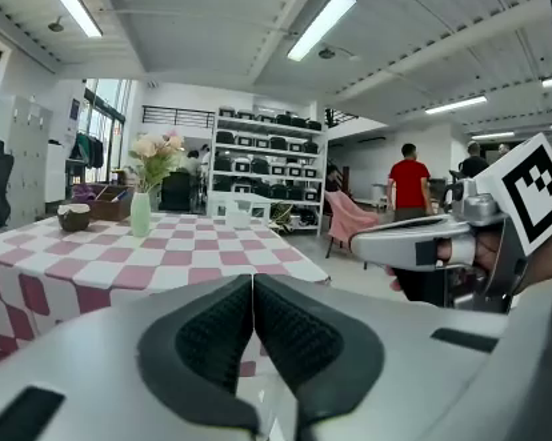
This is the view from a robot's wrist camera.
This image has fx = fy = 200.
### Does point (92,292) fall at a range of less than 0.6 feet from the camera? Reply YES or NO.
NO

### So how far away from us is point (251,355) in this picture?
~1.3 feet

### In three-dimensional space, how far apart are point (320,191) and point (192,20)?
~11.0 feet

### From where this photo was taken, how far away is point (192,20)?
~5.1 feet

